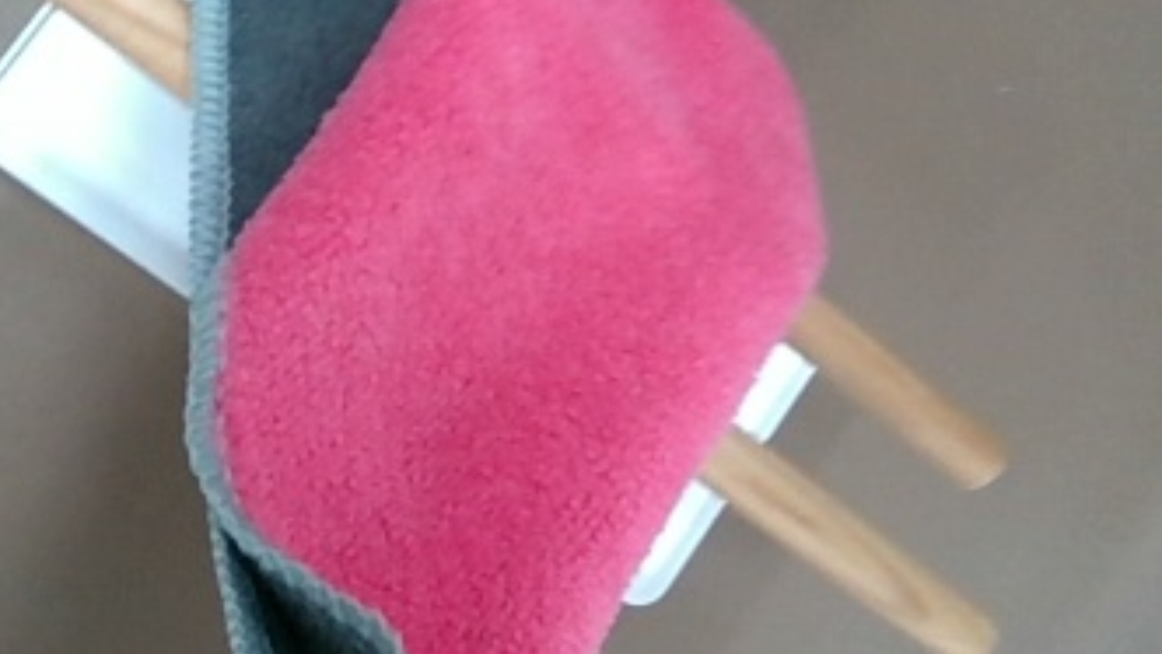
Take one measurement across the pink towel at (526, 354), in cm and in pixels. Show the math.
Real size ≈ 8.4 cm
Edge pixels: (259, 208), (704, 452)
Size in pixels = √((704 − 259)² + (452 − 208)²) = 508 px
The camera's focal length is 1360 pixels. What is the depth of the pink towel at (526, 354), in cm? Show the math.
Distance from the camera = focal length × real size / size in pixels = 1360 × 8.4 / 508 = 22.5 cm
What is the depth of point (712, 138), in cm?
27.3
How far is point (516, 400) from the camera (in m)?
0.210
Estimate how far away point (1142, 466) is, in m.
0.479
